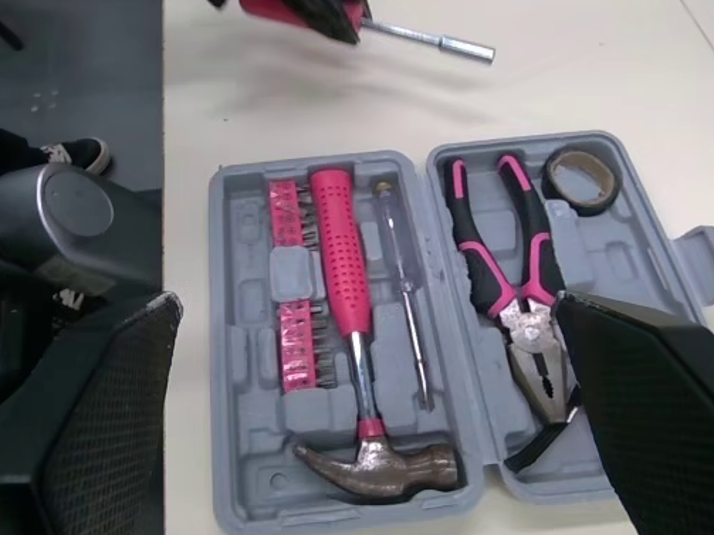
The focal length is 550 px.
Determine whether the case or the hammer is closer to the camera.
The hammer
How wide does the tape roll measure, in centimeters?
~4.4 centimetres
